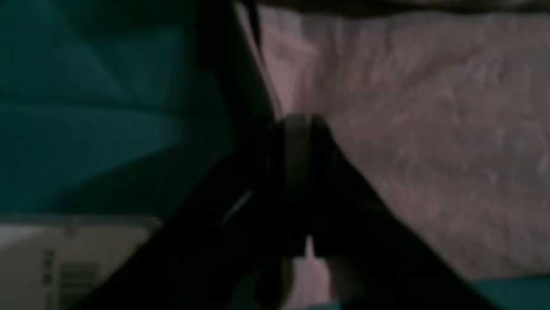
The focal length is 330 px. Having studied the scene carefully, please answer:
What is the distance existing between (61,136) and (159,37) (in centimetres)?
4.3

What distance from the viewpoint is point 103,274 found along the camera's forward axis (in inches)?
3.59

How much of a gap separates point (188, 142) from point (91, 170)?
3.1 centimetres

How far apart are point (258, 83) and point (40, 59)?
6.7 centimetres

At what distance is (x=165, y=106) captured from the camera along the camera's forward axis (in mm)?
107

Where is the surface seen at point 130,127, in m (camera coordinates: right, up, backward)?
(-0.045, 0.009, -0.106)

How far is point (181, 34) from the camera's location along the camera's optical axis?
0.107 meters

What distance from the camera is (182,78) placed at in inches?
4.21

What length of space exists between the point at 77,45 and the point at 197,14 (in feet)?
0.125

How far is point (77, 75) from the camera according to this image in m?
0.106

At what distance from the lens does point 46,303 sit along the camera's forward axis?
0.297 ft

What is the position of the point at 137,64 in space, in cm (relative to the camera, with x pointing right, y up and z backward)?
(-4.3, 2.8, -10.6)

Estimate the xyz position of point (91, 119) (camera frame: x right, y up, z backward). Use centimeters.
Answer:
(-5.7, 1.1, -10.6)

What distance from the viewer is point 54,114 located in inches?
4.14

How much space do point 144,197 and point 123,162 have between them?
1.3cm

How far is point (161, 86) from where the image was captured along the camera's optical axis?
107mm

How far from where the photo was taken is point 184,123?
0.350 ft

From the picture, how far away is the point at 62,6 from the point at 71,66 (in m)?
0.019
